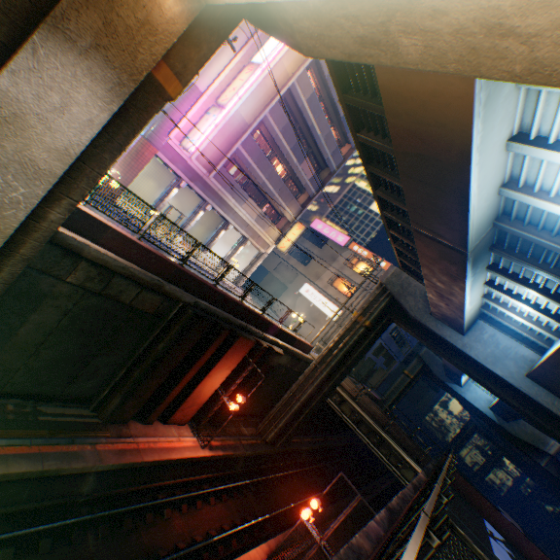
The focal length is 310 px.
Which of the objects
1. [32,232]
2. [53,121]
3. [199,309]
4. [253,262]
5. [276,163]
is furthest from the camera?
[253,262]

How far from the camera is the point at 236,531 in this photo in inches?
587

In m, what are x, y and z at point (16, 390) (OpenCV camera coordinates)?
(-9.22, 3.84, 10.60)

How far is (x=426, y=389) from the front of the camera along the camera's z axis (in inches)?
2930

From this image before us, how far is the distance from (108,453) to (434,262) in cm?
1478

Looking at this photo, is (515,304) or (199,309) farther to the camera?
(515,304)

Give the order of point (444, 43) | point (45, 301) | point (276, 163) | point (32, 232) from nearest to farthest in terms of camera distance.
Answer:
point (444, 43) < point (32, 232) < point (45, 301) < point (276, 163)

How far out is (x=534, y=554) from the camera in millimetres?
19383

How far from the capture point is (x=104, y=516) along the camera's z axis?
10.9 meters

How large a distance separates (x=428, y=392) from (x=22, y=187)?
84441 mm

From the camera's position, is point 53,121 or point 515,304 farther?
point 515,304

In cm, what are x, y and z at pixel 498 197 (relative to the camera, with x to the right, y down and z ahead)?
(631, -239, 921)

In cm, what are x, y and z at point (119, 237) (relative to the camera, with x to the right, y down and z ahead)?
(-541, -143, 1021)

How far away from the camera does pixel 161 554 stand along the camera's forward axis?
37.3ft

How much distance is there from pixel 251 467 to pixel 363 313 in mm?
12554

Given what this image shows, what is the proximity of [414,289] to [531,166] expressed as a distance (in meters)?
13.8

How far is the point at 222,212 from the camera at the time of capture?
25.1 meters

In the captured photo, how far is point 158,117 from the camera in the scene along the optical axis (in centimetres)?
1892

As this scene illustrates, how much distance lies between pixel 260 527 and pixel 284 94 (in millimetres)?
28614

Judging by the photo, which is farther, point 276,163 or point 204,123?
point 276,163

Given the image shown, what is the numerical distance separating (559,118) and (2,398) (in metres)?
17.1

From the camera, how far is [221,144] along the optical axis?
71.7 ft

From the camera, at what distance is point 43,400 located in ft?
37.4
